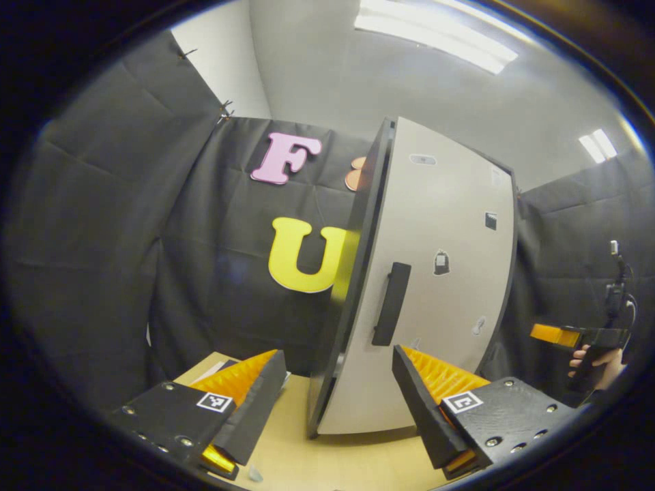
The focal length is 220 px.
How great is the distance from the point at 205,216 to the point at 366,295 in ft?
2.699

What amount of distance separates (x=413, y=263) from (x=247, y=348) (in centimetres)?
81.0

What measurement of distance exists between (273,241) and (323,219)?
23.8 centimetres

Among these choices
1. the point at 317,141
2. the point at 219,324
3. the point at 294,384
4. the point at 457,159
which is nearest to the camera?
the point at 457,159

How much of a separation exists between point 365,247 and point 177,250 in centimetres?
83.8

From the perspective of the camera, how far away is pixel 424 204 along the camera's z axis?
0.400 metres

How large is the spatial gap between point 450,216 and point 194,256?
37.06 inches

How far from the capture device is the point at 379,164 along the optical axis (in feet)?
1.325

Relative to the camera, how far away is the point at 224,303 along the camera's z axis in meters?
0.824

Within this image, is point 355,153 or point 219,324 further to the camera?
point 355,153

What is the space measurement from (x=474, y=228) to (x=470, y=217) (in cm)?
3.1

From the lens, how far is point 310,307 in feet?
2.771

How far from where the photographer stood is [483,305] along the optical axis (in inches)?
15.31

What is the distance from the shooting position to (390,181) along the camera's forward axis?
399mm

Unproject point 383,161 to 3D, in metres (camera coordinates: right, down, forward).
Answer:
(0.115, -0.199, 0.413)

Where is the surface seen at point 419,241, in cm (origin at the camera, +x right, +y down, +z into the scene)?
(17.7, -0.9, 39.1)

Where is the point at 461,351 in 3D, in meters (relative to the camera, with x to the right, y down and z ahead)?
(0.304, 0.276, 0.373)

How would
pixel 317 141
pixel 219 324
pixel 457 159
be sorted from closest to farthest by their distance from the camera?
pixel 457 159 < pixel 219 324 < pixel 317 141

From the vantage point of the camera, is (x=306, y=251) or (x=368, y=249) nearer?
(x=368, y=249)

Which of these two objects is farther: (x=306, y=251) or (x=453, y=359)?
(x=306, y=251)

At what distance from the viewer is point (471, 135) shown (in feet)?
5.818

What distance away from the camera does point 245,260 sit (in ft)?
2.826

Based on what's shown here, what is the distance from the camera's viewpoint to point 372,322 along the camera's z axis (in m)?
0.368
